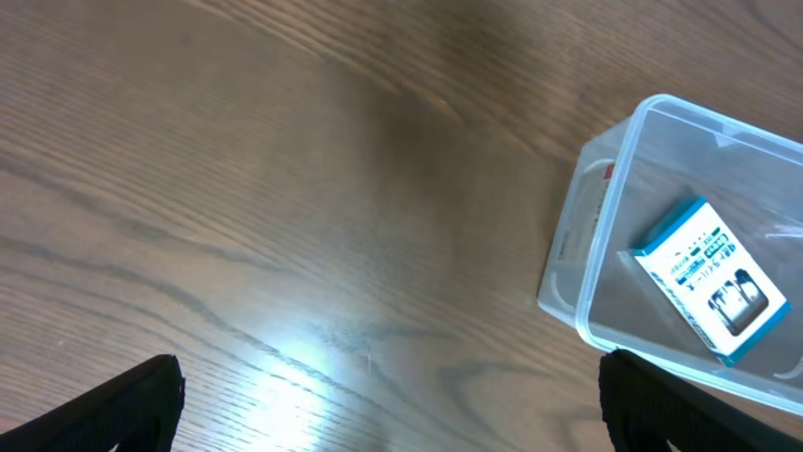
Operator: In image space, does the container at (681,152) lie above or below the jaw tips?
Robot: above
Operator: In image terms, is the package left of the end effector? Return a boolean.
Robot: false
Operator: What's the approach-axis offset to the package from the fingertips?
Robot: 23.4 centimetres
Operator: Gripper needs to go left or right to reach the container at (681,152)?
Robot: right
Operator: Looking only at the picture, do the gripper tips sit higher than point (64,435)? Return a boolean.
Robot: true
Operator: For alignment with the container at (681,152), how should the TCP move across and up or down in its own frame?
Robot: right: 25.6 centimetres, then down: 3.1 centimetres
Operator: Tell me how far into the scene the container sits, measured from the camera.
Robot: 37.3 centimetres
